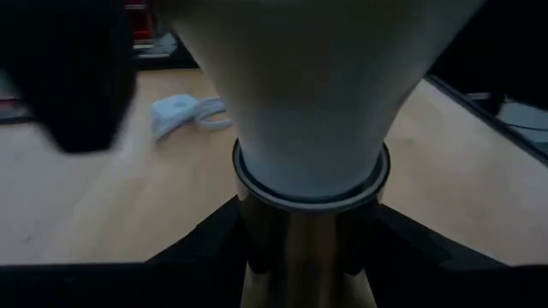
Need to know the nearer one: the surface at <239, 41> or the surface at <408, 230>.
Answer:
the surface at <239, 41>
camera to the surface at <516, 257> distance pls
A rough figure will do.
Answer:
about 163 mm
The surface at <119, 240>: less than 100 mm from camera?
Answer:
no
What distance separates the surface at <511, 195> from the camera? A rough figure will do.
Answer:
about 205 mm
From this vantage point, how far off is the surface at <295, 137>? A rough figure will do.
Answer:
about 55 mm
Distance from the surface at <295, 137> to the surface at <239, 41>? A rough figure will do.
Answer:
about 21 mm
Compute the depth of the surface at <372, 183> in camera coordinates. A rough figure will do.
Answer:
about 70 mm
